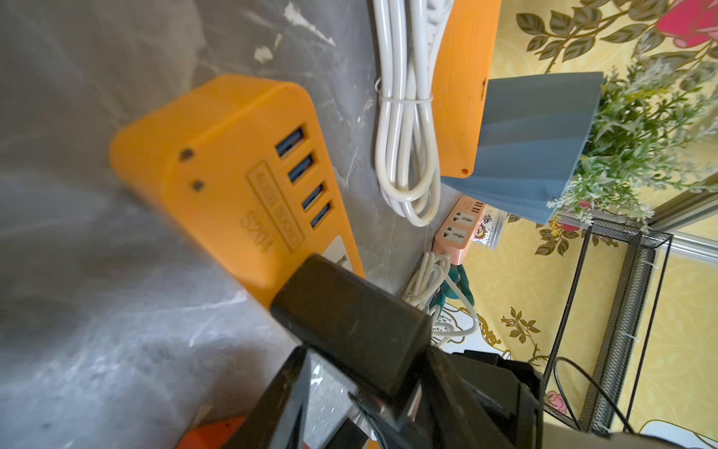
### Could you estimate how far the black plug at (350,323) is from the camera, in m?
0.082m

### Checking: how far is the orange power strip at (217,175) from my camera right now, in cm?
6.2cm

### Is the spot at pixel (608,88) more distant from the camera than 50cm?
No

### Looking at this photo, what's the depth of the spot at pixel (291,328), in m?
0.087m

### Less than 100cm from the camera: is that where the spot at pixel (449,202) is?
Yes

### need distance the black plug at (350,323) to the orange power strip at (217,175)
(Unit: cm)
5.7cm

